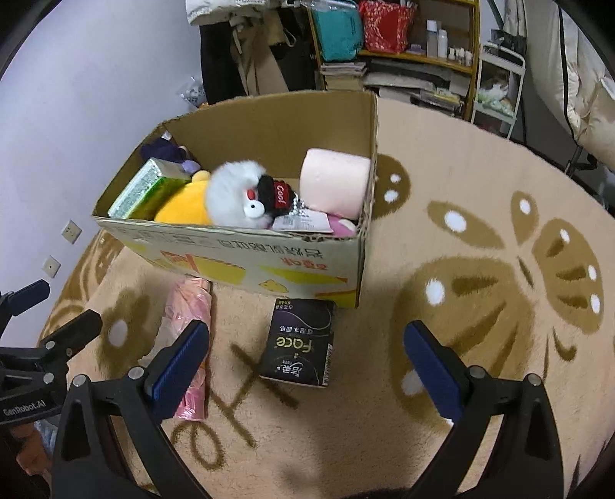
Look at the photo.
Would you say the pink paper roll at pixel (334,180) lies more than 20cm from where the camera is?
no
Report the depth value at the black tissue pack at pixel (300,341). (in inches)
6.2
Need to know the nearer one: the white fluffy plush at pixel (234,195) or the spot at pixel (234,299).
white fluffy plush at pixel (234,195)
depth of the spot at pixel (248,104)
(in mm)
185
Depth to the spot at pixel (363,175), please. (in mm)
159
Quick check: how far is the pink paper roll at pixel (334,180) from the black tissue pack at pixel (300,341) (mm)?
117
